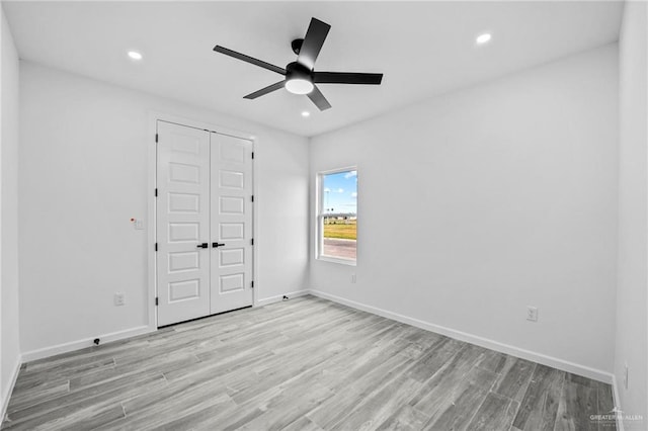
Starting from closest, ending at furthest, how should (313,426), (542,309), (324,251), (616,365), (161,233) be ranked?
(313,426), (616,365), (542,309), (161,233), (324,251)

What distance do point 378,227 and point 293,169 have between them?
182 cm

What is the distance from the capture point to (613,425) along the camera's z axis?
72.3 inches

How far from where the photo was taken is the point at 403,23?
83.0 inches

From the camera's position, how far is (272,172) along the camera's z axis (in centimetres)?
454

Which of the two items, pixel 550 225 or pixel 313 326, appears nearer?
pixel 550 225

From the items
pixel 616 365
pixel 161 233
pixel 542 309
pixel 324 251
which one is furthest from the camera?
pixel 324 251

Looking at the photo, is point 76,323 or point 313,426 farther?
point 76,323

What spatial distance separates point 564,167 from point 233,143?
12.6 feet

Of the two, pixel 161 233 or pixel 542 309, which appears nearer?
pixel 542 309

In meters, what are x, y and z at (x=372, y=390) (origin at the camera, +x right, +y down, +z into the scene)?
(0.38, 1.38, 2.21)

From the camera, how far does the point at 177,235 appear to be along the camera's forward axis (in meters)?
3.54

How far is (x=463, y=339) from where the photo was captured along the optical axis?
3100 mm

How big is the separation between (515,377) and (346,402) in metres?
1.48

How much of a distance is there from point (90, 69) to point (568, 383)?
516cm

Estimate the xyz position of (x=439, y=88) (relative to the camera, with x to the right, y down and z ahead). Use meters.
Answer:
(1.30, -1.42, 3.13)

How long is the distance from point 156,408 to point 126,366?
2.67 ft

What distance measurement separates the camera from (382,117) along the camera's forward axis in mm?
3924

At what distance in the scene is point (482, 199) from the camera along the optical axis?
2977 millimetres

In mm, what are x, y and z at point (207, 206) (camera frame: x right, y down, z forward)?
(-1584, -117, 3795)

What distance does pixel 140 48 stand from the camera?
243 centimetres

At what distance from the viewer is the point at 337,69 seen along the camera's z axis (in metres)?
2.76

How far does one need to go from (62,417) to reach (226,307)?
83.5 inches
